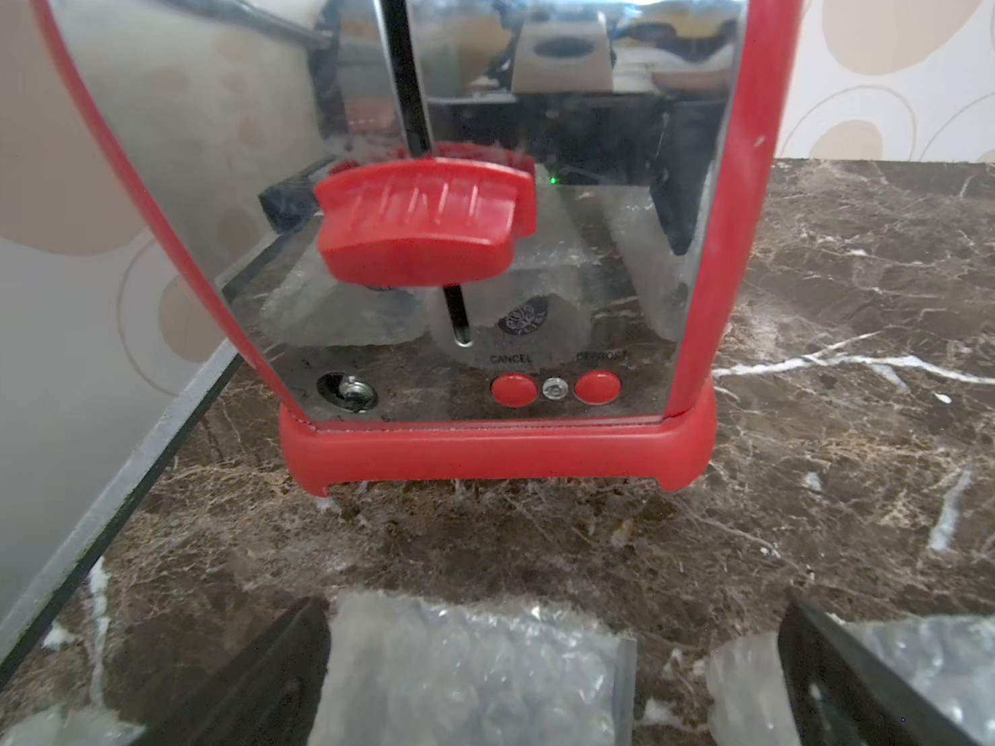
I'm trying to aim at the bubble wrap at x=454, y=688 — tell me the sideways and up/down shift. Measure in cm. Reply in plain English. -> Aiming the tool tip at the bubble wrap at x=454, y=688 without moving forward requires 3.4cm to the left and 7.1cm down.
What is the vertical displacement of the red toaster at x=445, y=170 from the gripper axis in the gripper's own frame (cm)? Reply in plain English. -> In the gripper's frame, the red toaster at x=445, y=170's up/down displacement from the approach line is 8.0cm up.
Along the line the hand is pointing, how far ahead of the fingertips does the bubble wrap at x=454, y=688 lie (cm)? Reply in plain English. -> To be level with the bubble wrap at x=454, y=688, the gripper must still advance 2.8cm.
For alignment with the red toaster at x=445, y=170, would you move the gripper left or right? Reply in plain English. -> With respect to the fingers, the red toaster at x=445, y=170 is located on the left.
How far ahead along the tool axis is the red toaster at x=445, y=170 from the TCP (cm)? Reply in plain English. -> The remaining forward travel before the fingers are even with the red toaster at x=445, y=170 is 4.1cm.
